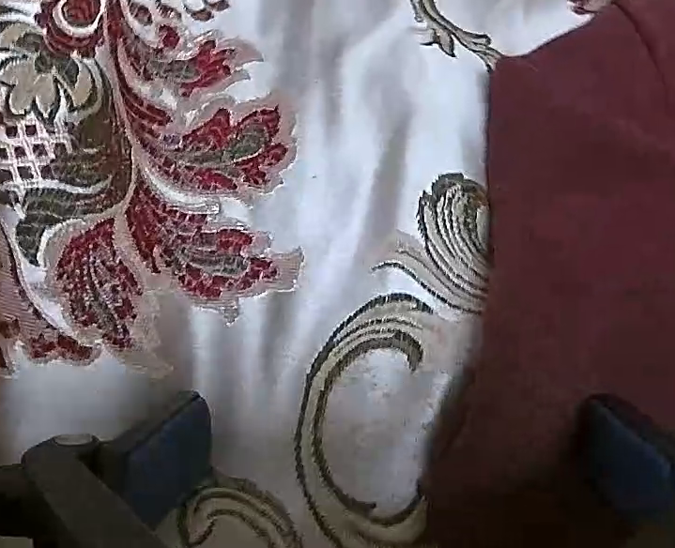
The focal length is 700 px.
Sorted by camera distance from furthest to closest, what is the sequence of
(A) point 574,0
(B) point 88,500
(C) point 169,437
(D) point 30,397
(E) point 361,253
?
(A) point 574,0
(E) point 361,253
(D) point 30,397
(C) point 169,437
(B) point 88,500

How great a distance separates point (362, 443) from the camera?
6.27 inches

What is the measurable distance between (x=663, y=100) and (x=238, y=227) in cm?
14.1

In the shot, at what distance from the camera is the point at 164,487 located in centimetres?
11.9

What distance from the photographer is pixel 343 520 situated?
0.487 ft

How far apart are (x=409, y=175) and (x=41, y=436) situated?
127 millimetres

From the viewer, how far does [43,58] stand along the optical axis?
6.83 inches

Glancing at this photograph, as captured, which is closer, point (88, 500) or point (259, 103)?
point (88, 500)

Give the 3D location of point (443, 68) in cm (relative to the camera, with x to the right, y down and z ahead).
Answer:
(3.6, -7.2, 23.6)

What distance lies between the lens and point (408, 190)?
8.08 inches

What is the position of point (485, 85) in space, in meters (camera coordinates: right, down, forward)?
(0.051, -0.065, 0.234)

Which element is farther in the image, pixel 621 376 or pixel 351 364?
pixel 351 364

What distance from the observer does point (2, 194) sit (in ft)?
0.51

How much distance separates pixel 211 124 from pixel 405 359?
0.282 feet

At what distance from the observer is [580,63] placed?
227 mm

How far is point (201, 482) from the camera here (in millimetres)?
143

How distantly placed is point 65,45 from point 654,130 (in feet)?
0.58

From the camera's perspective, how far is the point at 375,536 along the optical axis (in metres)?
0.15

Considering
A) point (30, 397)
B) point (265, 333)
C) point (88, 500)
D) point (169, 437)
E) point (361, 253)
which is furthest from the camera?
point (361, 253)

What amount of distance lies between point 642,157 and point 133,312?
0.472 feet

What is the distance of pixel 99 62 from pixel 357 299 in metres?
0.10

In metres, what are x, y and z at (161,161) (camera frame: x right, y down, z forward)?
(-0.048, -0.030, 0.185)

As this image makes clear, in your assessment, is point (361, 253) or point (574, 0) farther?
point (574, 0)
